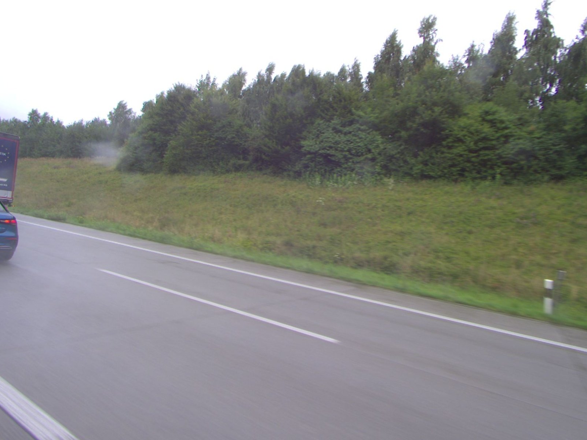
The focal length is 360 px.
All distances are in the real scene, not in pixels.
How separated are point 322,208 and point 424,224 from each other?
6.37 m

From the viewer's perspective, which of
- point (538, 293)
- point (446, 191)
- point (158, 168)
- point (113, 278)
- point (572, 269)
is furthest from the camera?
point (158, 168)

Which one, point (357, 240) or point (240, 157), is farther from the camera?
point (240, 157)

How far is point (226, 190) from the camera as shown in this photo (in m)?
28.3

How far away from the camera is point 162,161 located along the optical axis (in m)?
37.4

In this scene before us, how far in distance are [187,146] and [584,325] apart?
33.8 m

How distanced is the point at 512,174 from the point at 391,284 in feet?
49.4

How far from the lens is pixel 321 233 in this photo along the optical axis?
18465 millimetres

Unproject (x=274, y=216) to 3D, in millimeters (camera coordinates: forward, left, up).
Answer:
(22612, 1199, 224)

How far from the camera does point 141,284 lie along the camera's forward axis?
7.26m

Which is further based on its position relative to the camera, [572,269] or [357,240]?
[357,240]

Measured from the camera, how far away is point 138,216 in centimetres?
2585

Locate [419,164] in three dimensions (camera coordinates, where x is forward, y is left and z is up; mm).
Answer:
(24366, -8518, 3634)

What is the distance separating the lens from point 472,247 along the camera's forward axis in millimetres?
15489

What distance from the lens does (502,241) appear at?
1576cm

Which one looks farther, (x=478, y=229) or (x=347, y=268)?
(x=478, y=229)

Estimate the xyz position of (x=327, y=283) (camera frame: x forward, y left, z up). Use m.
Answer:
(10.97, -1.02, -1.86)

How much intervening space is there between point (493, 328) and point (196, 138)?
3151cm

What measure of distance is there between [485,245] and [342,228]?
6.83 meters

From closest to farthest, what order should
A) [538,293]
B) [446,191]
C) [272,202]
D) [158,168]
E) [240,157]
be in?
[538,293] → [446,191] → [272,202] → [240,157] → [158,168]

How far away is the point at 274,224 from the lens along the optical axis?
2082 centimetres

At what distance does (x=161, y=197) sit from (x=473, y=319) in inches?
1061

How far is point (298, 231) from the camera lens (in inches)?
765
